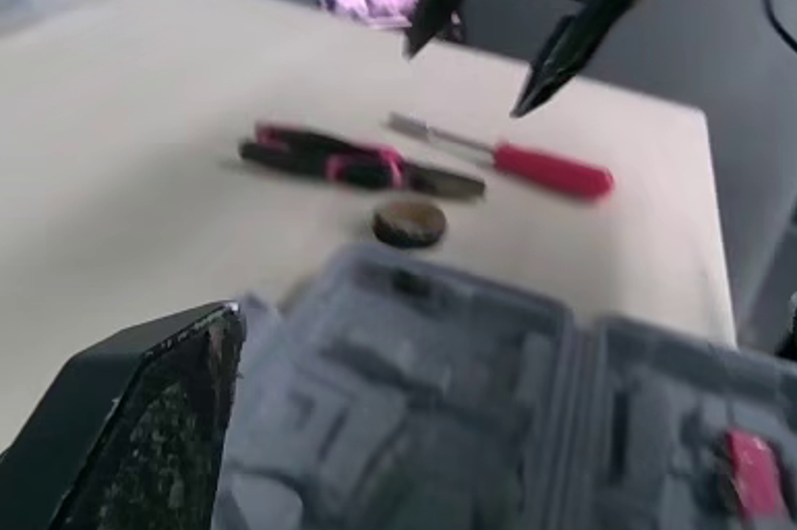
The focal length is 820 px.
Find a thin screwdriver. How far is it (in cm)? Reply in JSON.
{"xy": [574, 179], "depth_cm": 54.3}
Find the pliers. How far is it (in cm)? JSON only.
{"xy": [280, 148], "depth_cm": 50.0}
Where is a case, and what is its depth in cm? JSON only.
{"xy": [454, 464], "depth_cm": 28.9}
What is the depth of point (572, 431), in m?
0.31
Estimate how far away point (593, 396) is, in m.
0.33
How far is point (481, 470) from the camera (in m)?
0.29
